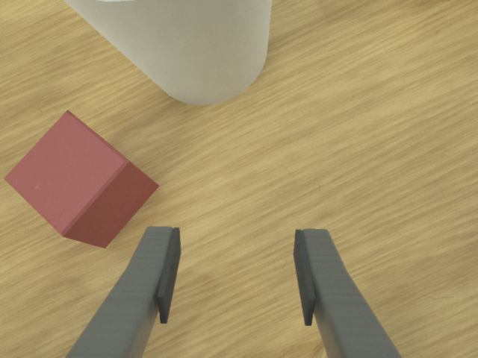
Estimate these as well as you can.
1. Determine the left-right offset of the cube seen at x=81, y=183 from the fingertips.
6.2 centimetres left to line up with the cube seen at x=81, y=183.
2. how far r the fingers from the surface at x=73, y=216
6.6 centimetres away.
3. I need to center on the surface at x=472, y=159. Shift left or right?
Right, that's it.
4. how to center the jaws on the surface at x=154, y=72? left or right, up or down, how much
3.5 centimetres left and 4.2 centimetres up.
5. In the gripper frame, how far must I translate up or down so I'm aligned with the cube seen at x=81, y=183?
0.6 centimetres up relative to the gripper axis.
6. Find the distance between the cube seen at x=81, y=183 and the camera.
It's about 16.7 centimetres away.
